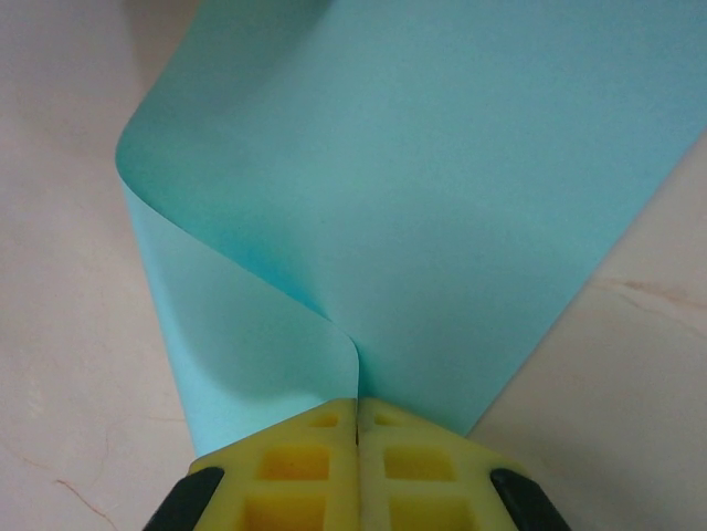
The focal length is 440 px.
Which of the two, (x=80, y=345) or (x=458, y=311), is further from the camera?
(x=80, y=345)

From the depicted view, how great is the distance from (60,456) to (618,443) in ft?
0.57

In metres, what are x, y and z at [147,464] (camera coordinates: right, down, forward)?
(-0.063, 0.061, 0.132)

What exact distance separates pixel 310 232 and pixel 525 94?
0.159 feet

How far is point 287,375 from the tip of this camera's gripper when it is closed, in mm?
19

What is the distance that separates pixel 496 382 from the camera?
0.08 meters

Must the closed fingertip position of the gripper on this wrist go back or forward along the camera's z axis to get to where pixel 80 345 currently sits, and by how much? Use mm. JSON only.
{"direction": "forward", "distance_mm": 45}

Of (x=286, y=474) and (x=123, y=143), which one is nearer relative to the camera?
(x=286, y=474)

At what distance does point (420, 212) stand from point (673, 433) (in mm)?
55

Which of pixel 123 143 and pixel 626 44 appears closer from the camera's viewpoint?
pixel 626 44

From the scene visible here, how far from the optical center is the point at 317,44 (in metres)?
0.09

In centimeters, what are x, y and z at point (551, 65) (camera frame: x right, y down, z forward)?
(3.2, -3.2, 7.0)

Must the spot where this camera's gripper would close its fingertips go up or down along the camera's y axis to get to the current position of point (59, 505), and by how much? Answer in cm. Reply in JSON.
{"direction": "down", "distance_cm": 5.5}

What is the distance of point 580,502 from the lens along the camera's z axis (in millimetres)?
77

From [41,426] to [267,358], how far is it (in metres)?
0.12

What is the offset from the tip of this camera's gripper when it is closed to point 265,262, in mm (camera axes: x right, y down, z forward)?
(-21, -34, 5)

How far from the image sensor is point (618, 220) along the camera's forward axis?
69 millimetres

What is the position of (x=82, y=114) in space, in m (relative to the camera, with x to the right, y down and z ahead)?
(-0.077, -0.043, 0.122)

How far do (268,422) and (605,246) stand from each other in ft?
0.26

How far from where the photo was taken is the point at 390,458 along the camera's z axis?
0.07 metres

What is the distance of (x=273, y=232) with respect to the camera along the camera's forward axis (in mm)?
97

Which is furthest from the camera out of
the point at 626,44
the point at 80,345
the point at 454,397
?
the point at 80,345

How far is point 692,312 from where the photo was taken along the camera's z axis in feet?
0.22

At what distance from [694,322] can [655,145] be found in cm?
2.8

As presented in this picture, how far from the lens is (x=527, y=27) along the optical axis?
0.231ft

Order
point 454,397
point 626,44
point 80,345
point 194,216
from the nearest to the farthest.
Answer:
point 626,44 < point 454,397 < point 194,216 < point 80,345

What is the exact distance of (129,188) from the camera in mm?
117
